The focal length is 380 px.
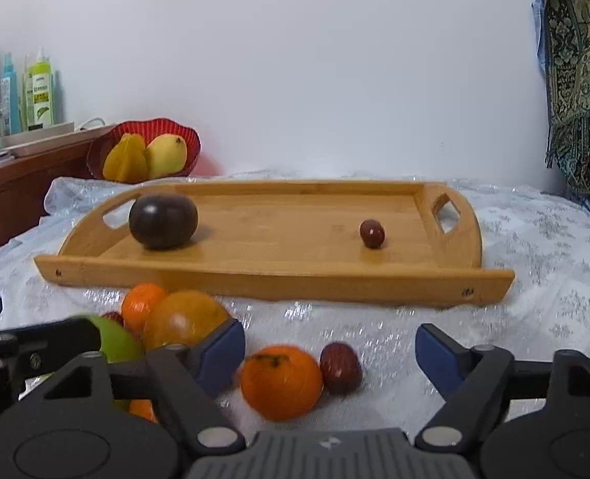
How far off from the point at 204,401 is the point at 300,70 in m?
0.75

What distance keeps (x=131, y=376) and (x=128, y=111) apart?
0.87 m

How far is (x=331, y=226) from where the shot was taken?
0.38 meters

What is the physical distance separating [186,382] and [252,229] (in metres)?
0.30

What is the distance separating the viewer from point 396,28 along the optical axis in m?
0.66

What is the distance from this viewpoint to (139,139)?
0.58 meters

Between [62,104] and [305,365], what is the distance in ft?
3.21

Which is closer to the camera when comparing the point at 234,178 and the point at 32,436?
the point at 32,436

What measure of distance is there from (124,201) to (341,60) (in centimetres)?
50.9

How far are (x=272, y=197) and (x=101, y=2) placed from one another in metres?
0.72

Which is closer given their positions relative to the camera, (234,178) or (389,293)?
(389,293)

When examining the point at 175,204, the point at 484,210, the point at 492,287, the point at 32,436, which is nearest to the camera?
the point at 32,436

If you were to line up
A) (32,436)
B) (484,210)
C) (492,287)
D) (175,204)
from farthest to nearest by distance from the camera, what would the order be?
(484,210) → (175,204) → (492,287) → (32,436)

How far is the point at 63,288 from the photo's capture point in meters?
0.29

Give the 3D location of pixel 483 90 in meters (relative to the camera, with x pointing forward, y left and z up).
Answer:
(0.667, -0.376, 0.303)

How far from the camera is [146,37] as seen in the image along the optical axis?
736 mm

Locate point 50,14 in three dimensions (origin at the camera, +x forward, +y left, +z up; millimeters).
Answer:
(737, 670, 585)

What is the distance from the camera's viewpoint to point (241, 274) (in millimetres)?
253

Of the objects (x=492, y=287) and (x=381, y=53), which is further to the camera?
(x=381, y=53)

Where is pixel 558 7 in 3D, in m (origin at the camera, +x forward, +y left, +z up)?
(0.529, -0.515, 0.471)

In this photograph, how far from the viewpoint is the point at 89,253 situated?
1.078ft

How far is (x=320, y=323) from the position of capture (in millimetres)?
236

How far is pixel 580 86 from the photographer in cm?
51.7
